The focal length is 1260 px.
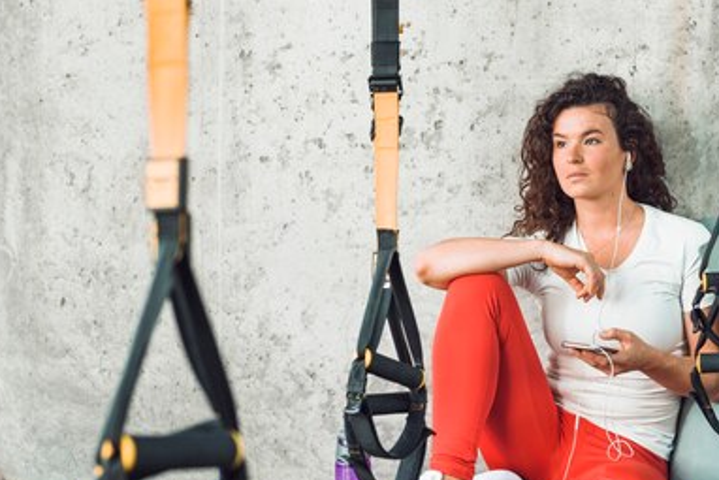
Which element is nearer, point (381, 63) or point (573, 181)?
point (381, 63)

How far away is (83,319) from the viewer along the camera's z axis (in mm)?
3550

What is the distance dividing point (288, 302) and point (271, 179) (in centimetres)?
34

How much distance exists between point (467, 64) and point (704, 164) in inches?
27.2

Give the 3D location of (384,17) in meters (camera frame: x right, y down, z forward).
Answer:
(0.05, -0.39, 2.23)

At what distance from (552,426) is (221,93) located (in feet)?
4.19

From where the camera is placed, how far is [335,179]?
11.3ft

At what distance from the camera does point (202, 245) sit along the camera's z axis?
349cm

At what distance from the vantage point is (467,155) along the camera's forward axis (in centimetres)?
338

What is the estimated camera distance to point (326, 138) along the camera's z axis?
3.44m

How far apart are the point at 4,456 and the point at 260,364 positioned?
78cm

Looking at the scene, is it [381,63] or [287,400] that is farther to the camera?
[287,400]

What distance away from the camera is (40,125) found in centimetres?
358

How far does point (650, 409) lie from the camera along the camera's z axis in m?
3.06

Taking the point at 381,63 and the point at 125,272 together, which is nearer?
the point at 381,63

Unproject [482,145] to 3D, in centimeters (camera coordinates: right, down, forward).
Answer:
(33, -25, 338)

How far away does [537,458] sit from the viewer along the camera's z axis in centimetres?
307

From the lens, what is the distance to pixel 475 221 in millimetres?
3379

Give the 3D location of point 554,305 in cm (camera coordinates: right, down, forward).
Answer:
(48, 16, 310)

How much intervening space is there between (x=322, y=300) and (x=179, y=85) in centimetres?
218

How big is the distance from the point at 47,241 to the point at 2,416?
0.50 metres
